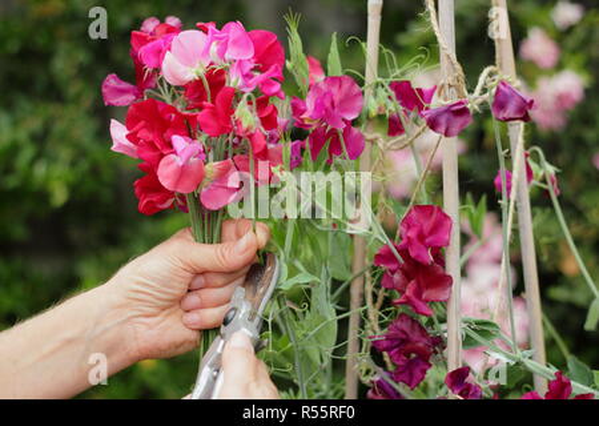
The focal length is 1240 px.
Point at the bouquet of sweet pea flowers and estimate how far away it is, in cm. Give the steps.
Pixel: (199, 117)
Edges: (196, 237), (206, 24)
Apparent span = √((206 − 196)² + (237 − 24)²) = 213 px
Actual span ≈ 18.0 cm
Depth = focal length × actual span ÷ apparent span = 1240 × 18.0 ÷ 213 = 104.8 cm
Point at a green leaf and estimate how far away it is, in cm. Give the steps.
Pixel: (297, 53)
Edges: (290, 12), (302, 93)
Apparent span = √((302 − 290)² + (93 − 12)²) = 82 px
Actual span ≈ 7.4 cm
Depth = focal length × actual span ÷ apparent span = 1240 × 7.4 ÷ 82 = 111.9 cm
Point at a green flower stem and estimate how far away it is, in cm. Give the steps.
Pixel: (506, 240)
Edges: (495, 123), (514, 352)
Apparent span = √((514 − 495)² + (352 − 123)²) = 230 px
Actual span ≈ 20.1 cm
Depth = focal length × actual span ÷ apparent span = 1240 × 20.1 ÷ 230 = 108.4 cm
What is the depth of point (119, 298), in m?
1.15
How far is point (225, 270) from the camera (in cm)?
109.2
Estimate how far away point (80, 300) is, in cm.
117.3
